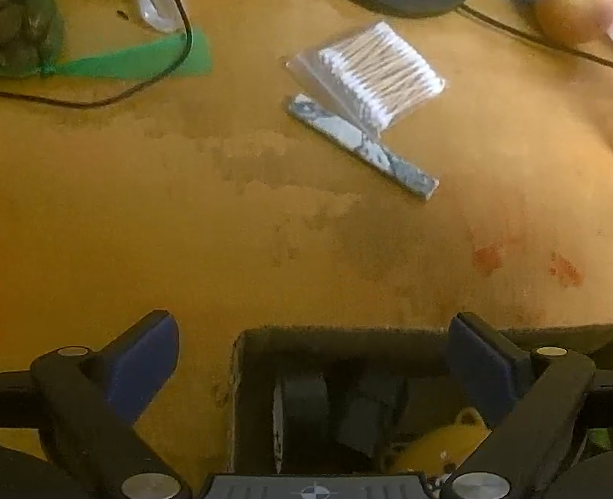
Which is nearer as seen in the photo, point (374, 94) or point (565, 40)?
point (374, 94)

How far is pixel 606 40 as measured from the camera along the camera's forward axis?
0.51 meters

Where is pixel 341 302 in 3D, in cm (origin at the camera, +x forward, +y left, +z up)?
(33.9, -2.1, -3.2)

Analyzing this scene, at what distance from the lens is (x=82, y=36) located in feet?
1.32

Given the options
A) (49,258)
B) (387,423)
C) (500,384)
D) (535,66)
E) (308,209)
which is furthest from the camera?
(535,66)

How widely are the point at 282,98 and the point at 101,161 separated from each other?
14.0cm

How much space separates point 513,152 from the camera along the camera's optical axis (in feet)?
1.36

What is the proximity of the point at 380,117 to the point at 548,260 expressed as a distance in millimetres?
160

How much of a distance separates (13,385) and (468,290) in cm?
30.9

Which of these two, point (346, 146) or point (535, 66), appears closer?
point (346, 146)

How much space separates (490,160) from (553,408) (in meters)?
0.35

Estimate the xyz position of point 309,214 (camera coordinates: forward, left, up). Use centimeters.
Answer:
(36.3, -0.2, 2.3)

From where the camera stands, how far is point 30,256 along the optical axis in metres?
0.32

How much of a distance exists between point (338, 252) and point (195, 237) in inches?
3.54

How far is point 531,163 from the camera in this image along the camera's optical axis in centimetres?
41.2

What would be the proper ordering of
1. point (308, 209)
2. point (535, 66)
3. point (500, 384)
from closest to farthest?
point (500, 384)
point (308, 209)
point (535, 66)

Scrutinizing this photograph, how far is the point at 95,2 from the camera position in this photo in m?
0.42

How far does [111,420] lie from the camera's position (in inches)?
3.13

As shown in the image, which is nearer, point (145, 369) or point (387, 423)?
point (145, 369)

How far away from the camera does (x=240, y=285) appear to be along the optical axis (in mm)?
334

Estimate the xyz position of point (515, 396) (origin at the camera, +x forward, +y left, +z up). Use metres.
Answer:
(0.104, -0.042, -0.030)

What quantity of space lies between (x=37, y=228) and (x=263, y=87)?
194 millimetres

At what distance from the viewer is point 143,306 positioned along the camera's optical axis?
319mm
